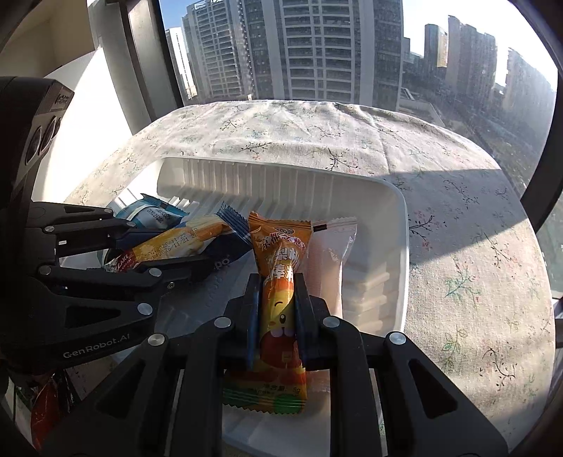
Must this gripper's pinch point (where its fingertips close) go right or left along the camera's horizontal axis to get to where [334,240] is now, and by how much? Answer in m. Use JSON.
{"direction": "right", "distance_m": 0.037}

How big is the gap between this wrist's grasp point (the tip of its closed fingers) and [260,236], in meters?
0.032

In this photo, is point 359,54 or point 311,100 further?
point 311,100

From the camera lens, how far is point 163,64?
44.2 centimetres

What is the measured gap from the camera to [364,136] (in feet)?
0.913

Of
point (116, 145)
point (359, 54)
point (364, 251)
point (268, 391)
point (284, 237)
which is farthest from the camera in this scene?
point (116, 145)

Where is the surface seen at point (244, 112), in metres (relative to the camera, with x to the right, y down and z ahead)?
(-0.061, -0.227, 0.391)

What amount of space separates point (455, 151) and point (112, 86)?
793mm

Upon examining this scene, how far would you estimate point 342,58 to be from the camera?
1.115ft

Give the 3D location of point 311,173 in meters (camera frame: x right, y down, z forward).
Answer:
(0.031, -0.044, 0.178)

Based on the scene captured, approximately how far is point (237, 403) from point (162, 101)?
2.277 feet

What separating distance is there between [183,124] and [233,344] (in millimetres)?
452

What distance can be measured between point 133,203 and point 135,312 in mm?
132

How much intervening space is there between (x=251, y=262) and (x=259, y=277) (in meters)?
0.043

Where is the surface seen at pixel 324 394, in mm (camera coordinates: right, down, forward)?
(28, 93, 91)

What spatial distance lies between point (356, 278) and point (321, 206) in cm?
7.1

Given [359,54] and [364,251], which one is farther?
[359,54]

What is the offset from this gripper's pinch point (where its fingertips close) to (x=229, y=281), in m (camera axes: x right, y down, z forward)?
(-0.033, 0.003, 0.021)

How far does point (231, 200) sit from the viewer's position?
209 mm

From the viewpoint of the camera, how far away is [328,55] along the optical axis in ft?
1.133

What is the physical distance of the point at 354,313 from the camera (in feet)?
0.405

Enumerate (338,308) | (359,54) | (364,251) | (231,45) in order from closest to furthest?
(338,308) < (364,251) < (359,54) < (231,45)

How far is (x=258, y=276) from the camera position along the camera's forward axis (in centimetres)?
11.5

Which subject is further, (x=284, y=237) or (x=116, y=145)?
(x=116, y=145)

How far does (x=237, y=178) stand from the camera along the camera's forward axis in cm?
20.8

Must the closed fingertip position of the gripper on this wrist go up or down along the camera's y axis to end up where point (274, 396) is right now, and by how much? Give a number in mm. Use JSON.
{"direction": "down", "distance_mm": 35}

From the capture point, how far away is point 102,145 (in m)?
0.420
